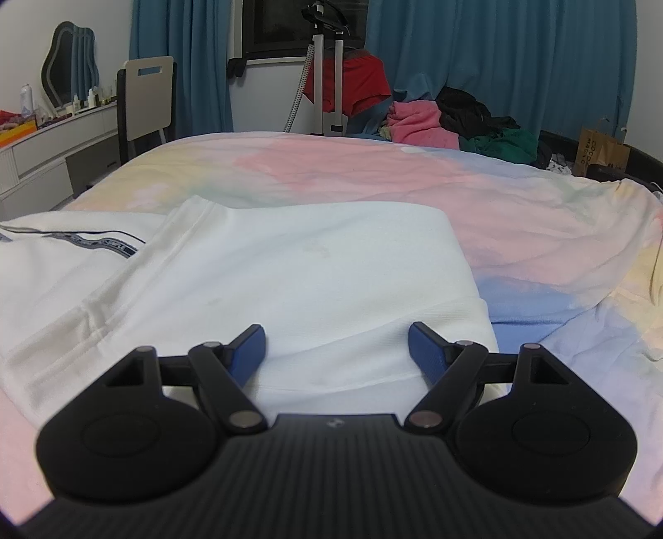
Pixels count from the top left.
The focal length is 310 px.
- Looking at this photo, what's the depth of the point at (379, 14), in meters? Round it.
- About 1.16 meters.
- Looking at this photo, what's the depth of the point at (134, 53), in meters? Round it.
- 1.44 meters or so.
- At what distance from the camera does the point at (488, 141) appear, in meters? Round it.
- It's 1.01 meters away.
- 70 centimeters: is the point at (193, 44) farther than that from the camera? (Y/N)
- Y
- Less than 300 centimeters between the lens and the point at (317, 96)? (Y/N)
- Y
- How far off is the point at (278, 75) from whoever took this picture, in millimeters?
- Estimated at 1539 millimeters.
